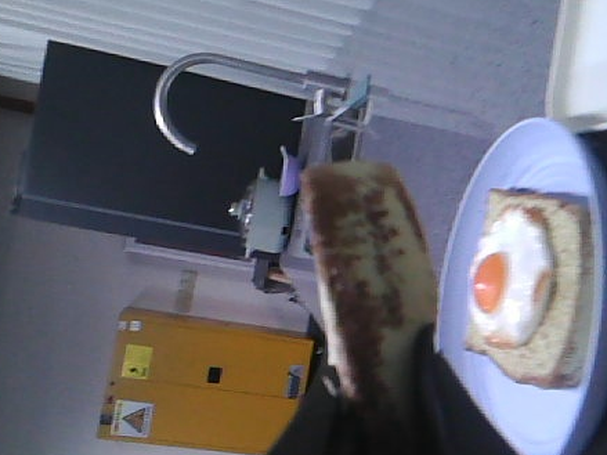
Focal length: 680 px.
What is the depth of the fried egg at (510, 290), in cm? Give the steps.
Real size: about 8.0 cm
Edge pixels: (508, 346), (514, 209)
Size in the image = sqrt((514 - 508)^2 + (346 - 209)^2) = 137 px
Depth = focal length * real size / size in the image = 680 * 8.0 / 137 = 39.7 cm
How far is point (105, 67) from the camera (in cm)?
213.5
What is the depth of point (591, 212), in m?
0.349
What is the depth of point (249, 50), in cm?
181.7
